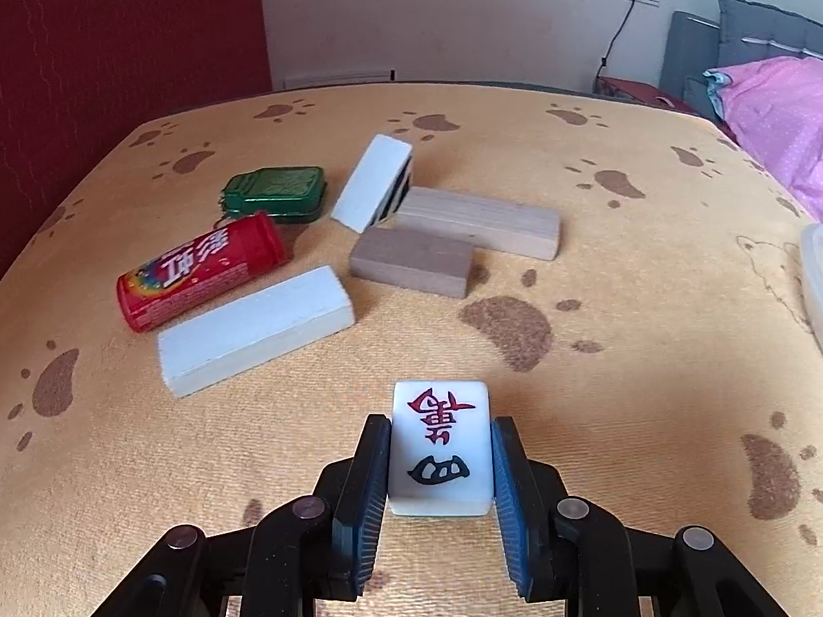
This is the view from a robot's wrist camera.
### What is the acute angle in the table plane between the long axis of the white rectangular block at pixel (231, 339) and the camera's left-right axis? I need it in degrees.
28 degrees

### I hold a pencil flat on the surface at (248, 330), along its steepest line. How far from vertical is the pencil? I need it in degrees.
86 degrees

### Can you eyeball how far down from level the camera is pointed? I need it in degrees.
47 degrees

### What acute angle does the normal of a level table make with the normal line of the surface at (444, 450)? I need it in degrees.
3 degrees

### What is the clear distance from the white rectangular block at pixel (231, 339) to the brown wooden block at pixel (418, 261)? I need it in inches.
0.6 inches

